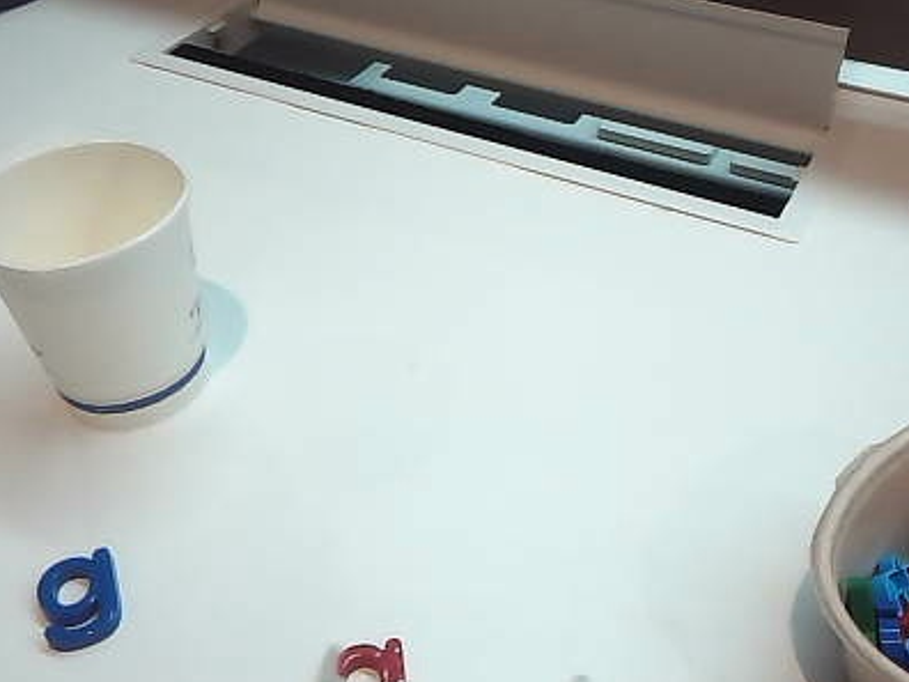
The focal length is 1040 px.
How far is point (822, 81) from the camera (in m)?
0.54
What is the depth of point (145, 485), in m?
0.37
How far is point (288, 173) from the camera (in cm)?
52.0
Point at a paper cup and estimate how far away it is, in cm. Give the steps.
Location: (79, 228)
Edge pixels: (37, 154), (191, 391)
Span in pixels = √((191 − 37)² + (391 − 154)²) = 283 px
Real span ≈ 10.0 cm
Distance from the camera = focal length × real span ÷ span in pixels = 1040 × 10.0 ÷ 283 = 36.7 cm
